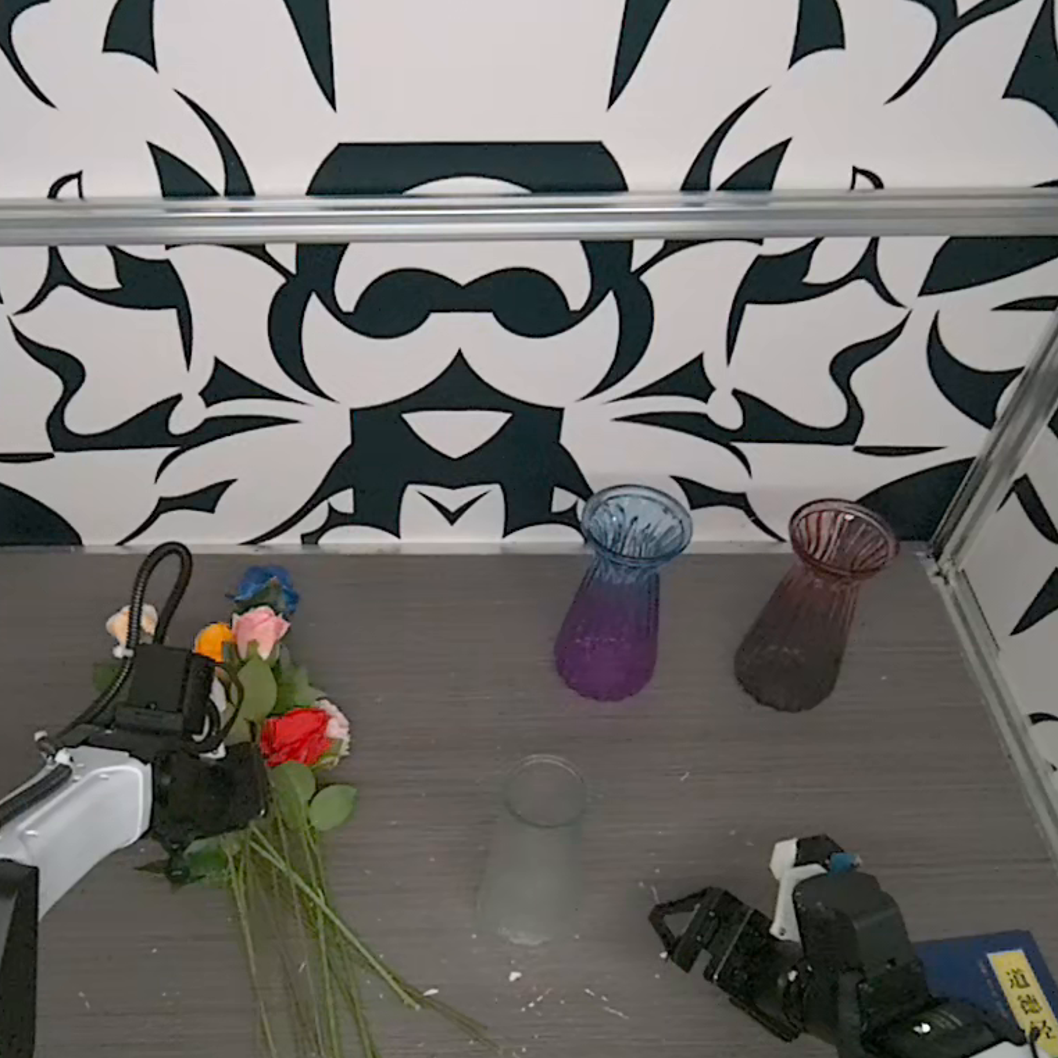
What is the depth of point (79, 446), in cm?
116.3
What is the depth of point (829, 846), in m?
0.83
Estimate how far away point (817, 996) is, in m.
0.72
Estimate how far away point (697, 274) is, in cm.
103.0
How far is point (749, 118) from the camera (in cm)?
91.2
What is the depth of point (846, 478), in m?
1.22
